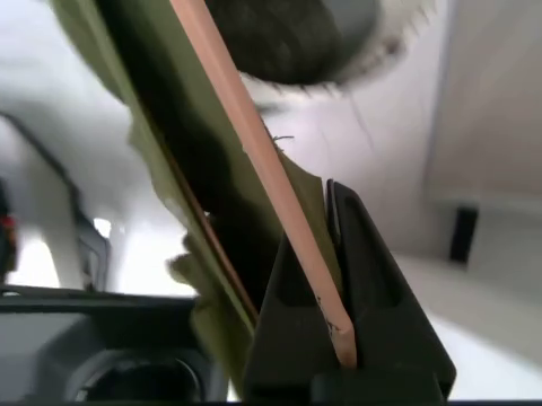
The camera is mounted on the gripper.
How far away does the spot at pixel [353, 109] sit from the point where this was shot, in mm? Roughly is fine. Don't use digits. One thousand one hundred fifty millimetres.
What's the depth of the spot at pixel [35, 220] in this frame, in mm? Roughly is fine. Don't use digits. Six hundred fifty millimetres.
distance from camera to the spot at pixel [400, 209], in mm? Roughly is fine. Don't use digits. One thousand two hundred seventy-five millimetres.
